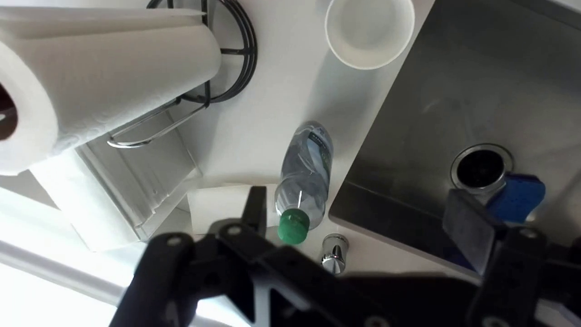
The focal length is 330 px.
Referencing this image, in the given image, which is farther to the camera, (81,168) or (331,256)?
(331,256)

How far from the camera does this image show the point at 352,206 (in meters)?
0.663

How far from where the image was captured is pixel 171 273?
92mm

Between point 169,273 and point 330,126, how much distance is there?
16.78 inches

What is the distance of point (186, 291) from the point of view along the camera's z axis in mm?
105

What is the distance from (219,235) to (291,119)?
403 mm

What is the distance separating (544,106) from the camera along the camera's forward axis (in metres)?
0.603

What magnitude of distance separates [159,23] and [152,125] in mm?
177

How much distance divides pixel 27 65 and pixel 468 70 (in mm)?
628

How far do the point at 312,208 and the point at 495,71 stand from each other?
0.470m

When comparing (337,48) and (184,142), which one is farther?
(184,142)

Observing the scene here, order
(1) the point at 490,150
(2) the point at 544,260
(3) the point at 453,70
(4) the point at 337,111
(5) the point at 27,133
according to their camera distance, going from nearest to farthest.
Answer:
(2) the point at 544,260, (5) the point at 27,133, (4) the point at 337,111, (3) the point at 453,70, (1) the point at 490,150

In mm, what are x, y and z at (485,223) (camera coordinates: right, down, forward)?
(73, 22, 127)

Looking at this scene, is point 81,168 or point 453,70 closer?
point 81,168

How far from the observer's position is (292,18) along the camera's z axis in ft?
1.453

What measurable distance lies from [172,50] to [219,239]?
0.272 metres

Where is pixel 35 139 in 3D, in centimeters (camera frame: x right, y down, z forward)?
(-15.9, -1.6, 20.7)

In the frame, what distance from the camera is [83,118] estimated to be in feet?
0.711

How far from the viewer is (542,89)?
590mm

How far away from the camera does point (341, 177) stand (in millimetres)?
532

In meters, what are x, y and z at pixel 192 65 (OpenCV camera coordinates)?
(-0.109, -0.108, 0.363)

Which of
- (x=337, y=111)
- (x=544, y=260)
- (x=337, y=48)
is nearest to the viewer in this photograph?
(x=544, y=260)

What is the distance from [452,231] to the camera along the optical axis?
15.2cm
